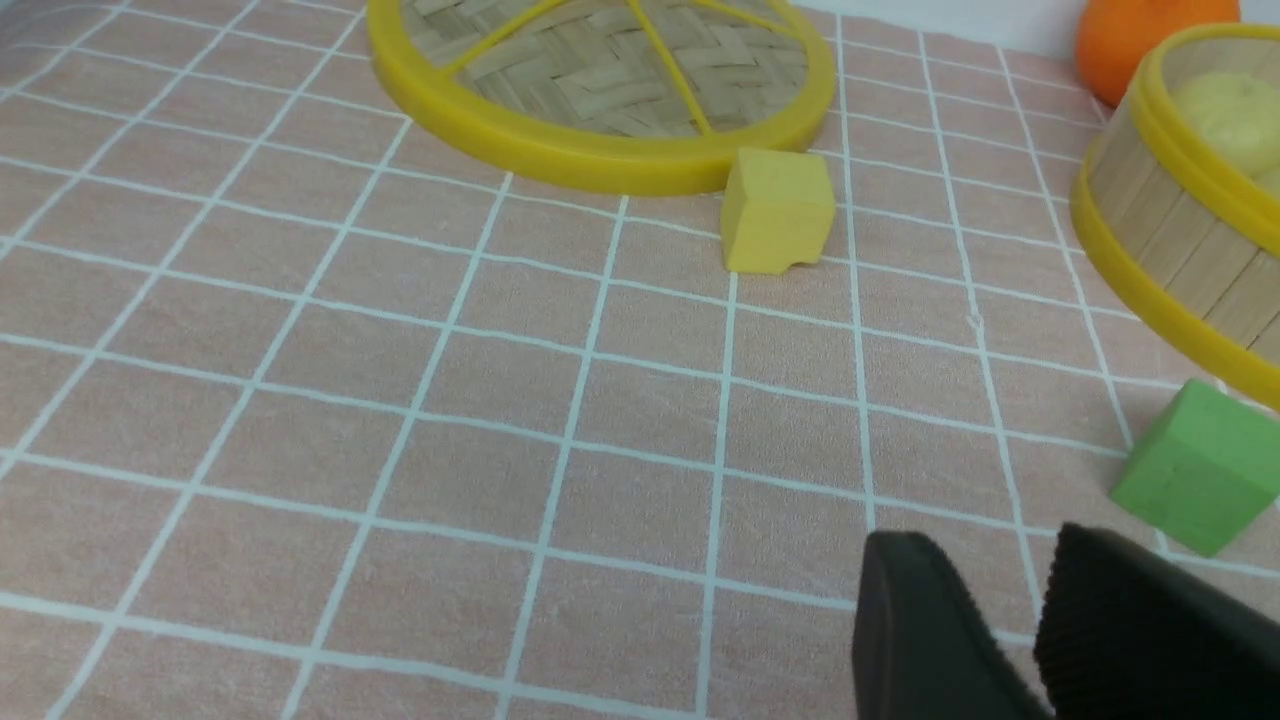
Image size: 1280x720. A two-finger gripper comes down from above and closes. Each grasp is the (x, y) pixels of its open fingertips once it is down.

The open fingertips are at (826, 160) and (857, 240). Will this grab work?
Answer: No

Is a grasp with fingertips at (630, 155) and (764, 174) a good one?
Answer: No

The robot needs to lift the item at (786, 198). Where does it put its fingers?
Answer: [[695, 222], [836, 236]]

